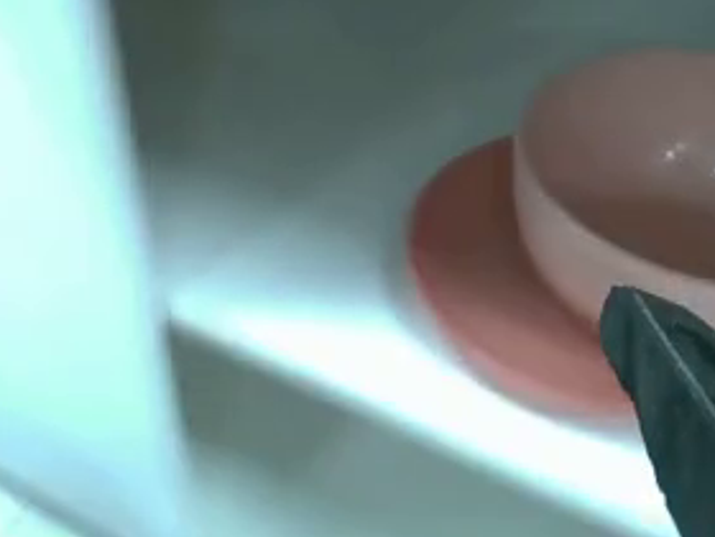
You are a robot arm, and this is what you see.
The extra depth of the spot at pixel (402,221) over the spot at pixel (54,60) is 16.2 centimeters.
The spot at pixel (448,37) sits 56.7 centimeters from the camera.
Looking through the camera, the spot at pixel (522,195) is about 37.7 centimeters away.
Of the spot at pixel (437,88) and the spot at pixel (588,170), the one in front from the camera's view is the spot at pixel (588,170).
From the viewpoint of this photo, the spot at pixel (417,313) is 40.0 centimeters away.
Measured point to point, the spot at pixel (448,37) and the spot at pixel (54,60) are 33.5 centimeters apart.
